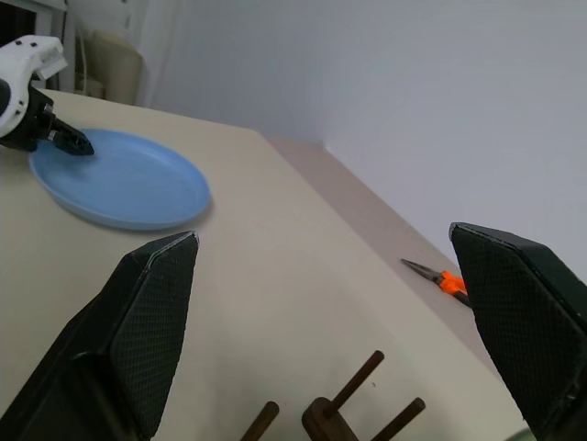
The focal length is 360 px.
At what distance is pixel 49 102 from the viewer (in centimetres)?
36.7

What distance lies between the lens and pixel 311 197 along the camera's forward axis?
645 millimetres

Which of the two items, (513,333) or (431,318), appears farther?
(431,318)

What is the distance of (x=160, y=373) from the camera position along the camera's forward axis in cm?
7.3

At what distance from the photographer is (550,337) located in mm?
64

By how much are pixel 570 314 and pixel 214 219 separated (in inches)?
16.62

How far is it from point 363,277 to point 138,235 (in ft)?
0.96

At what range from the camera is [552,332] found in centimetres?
6.4

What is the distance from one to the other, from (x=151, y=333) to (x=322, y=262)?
418 millimetres

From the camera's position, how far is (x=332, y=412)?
0.901ft

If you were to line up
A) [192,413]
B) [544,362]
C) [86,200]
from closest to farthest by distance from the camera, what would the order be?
[544,362] < [192,413] < [86,200]

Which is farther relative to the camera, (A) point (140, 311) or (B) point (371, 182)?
(B) point (371, 182)

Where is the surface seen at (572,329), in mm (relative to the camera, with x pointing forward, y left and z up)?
(61, -48, -18)

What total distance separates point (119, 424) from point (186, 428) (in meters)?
0.21

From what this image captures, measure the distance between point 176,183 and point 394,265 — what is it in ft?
1.13

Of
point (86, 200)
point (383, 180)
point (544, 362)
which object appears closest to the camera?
point (544, 362)

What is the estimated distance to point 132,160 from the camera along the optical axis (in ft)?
1.54

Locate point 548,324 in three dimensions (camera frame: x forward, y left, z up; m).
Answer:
(0.065, -0.046, -0.019)

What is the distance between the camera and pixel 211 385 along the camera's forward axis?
274mm

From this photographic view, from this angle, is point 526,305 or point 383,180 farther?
point 383,180

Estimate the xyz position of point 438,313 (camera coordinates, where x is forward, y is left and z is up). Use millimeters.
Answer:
(499, -206, -130)

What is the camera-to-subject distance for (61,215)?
1.144 feet
